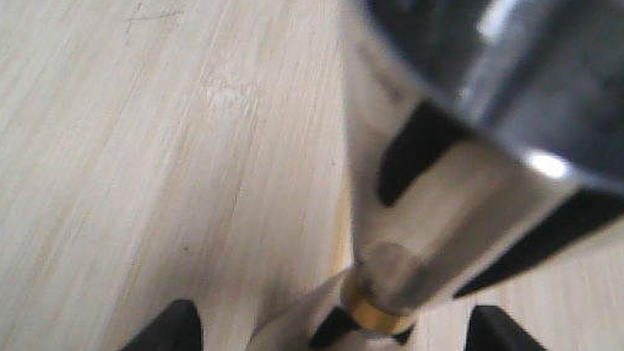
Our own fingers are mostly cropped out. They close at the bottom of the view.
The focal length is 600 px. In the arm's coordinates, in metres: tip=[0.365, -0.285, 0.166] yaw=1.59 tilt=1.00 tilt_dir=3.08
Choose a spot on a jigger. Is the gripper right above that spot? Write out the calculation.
Jigger: at (537, 47)
Going straight down, the gripper lands at: (335, 344)
Gap right in the image: about 0.018 m
Gap up in the image: about 0.024 m
Image right, in the arm's axes = (cos(yaw), sin(yaw)) = (cos(1.59), sin(1.59)) = (-0.019, 1.000)
Image up, in the arm's axes = (-sin(yaw), cos(yaw)) = (-1.000, -0.019)
Move = gap right * image right + gap up * image up = 0.018 * (-0.019, 1.000) + 0.024 * (-1.000, -0.019) = (-0.024, 0.018) m
Goal = tip + move = (0.365, -0.285) + (-0.024, 0.018) = (0.341, -0.267) m
Length of the move = sqrt((-0.024)^2 + 0.018^2) = 0.030 m
Lined up (within 0.02 m)? 0.030 >= 0.02, so no
